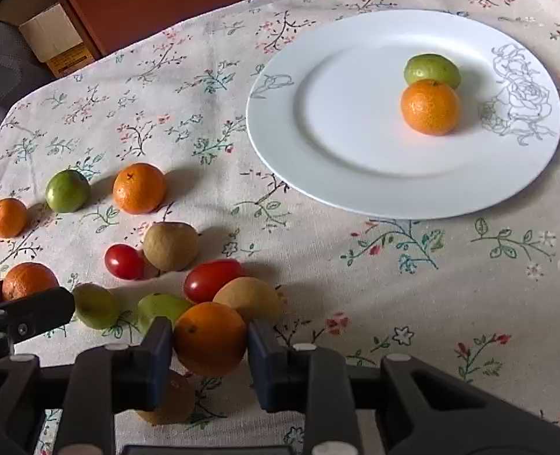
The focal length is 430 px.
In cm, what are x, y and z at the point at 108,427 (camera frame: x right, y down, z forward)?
(-2.7, 3.3, 6.1)

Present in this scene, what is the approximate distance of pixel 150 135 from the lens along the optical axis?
31.3 cm

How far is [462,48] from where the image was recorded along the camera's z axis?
0.904 ft

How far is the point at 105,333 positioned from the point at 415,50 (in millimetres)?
281

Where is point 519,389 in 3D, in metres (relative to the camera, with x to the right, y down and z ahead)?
(0.101, 0.064, 0.149)

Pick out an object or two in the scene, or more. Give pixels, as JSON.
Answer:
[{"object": "brown fruit", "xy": [168, 402]}]

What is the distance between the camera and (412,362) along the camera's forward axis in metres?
0.090

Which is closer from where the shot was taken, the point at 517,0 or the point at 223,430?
the point at 223,430

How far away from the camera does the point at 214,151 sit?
11.21 inches

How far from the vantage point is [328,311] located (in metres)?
0.194

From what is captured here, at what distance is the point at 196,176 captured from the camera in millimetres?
272

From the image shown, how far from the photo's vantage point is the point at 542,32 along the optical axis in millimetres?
268

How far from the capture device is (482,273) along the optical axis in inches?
7.30

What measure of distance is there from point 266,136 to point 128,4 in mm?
253

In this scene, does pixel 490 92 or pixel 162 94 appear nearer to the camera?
pixel 490 92

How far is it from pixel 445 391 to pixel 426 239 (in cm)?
13.4

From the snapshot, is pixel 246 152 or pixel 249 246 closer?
pixel 249 246

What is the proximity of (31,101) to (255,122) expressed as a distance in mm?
307
